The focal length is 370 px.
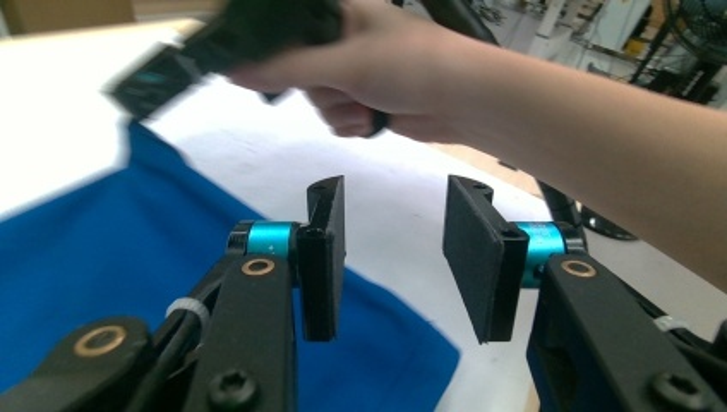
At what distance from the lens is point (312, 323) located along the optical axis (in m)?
0.086

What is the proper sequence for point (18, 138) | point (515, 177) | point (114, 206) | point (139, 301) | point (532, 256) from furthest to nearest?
point (515, 177) → point (18, 138) → point (114, 206) → point (139, 301) → point (532, 256)

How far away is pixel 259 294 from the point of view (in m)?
0.065

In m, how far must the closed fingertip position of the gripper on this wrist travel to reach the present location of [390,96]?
0.106

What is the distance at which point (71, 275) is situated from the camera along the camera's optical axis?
182 millimetres

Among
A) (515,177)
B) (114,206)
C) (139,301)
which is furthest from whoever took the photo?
(515,177)

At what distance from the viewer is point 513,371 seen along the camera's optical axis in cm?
19.2

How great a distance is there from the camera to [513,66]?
0.581 feet

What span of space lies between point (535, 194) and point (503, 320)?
0.275 m

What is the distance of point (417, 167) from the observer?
328 mm

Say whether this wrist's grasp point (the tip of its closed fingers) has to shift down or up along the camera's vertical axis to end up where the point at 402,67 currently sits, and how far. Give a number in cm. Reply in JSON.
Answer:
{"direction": "up", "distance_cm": 7.7}

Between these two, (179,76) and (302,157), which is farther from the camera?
(302,157)

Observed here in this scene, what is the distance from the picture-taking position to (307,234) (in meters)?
0.082

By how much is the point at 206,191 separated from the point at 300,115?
14.5cm

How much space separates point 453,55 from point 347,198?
0.422 feet

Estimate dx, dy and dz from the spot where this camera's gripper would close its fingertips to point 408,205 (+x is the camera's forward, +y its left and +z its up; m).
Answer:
(0.170, -0.025, 0.008)

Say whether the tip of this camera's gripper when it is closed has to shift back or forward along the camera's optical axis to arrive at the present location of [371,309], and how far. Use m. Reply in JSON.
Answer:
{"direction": "forward", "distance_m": 0.080}

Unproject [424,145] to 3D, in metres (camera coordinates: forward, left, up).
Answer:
(0.361, -0.059, 0.059)

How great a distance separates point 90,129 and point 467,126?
0.277 metres

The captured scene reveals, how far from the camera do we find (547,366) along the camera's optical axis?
7.4 centimetres

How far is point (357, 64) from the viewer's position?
18.8 centimetres

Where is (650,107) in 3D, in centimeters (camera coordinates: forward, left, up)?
(16.5, -12.9, 4.4)

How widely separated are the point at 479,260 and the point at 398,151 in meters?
0.259

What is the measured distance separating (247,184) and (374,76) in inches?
5.02

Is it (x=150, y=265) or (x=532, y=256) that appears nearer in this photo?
(x=532, y=256)

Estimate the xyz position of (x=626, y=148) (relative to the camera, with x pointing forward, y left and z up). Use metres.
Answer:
(0.167, -0.119, 0.026)

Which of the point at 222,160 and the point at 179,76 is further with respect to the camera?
the point at 222,160
